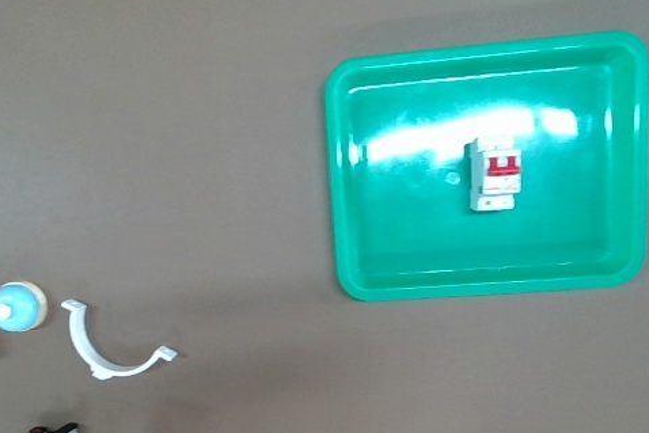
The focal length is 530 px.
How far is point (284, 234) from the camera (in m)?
0.622
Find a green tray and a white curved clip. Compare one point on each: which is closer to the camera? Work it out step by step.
Green tray: pixel (406, 113), depth ≈ 58.4 cm
White curved clip: pixel (105, 371), depth ≈ 65.6 cm
Compare the depths: 58.4 < 65.6
Closer: green tray
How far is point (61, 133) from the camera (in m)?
0.628
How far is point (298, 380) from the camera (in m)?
0.652
